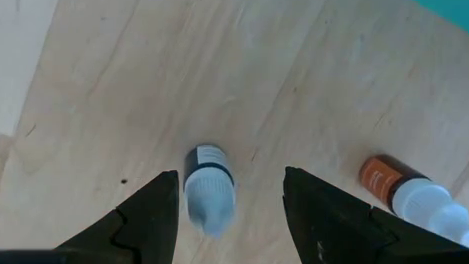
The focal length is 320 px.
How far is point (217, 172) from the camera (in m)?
0.109
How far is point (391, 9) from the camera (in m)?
0.127
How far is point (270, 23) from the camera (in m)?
0.127
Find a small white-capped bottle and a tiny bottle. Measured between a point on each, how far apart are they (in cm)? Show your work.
Small white-capped bottle: pixel (210, 193), depth ≈ 10.0 cm
Tiny bottle: pixel (417, 198), depth ≈ 11.4 cm
Gap in the image plane ≈ 7.4 cm
Depth gap = 11.4 − 10.0 = 1.4 cm
Distance = √(gap in the image plane² + depth gap²) = √(7.4² + 1.4²) = 7.5 cm
